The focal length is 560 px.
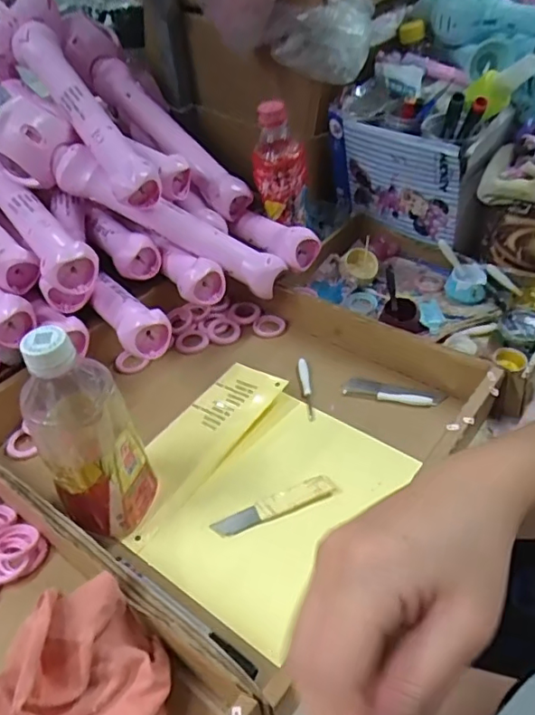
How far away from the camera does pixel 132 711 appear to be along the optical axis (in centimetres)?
33.0

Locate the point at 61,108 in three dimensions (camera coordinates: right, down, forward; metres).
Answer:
(-0.218, -0.264, 0.596)

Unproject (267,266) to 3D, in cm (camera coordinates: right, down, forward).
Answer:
(0.0, -9.6, 59.1)

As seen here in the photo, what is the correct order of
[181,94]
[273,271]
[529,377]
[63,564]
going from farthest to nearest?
[181,94], [273,271], [529,377], [63,564]

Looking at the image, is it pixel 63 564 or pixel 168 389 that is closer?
pixel 63 564

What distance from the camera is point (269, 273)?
0.596 metres

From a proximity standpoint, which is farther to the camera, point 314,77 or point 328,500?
point 314,77

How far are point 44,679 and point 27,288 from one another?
358mm

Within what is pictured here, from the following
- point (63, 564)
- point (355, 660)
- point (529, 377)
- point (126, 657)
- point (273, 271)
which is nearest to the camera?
point (355, 660)

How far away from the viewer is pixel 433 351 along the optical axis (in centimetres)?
54.4

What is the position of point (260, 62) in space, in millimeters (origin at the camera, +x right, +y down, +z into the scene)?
(-8, -343, 656)

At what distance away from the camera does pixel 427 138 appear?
0.591m

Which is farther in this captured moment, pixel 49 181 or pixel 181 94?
pixel 181 94

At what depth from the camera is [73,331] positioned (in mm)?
533

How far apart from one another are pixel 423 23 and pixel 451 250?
273 mm

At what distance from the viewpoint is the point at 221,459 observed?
19.93 inches

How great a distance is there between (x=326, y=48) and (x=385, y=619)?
0.589 m

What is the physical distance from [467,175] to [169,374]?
0.384 m

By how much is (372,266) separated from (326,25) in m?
0.266

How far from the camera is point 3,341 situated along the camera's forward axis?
509mm

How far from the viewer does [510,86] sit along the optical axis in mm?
580

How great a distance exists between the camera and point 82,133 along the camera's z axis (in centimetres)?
58.3

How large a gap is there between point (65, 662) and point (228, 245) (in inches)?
16.17
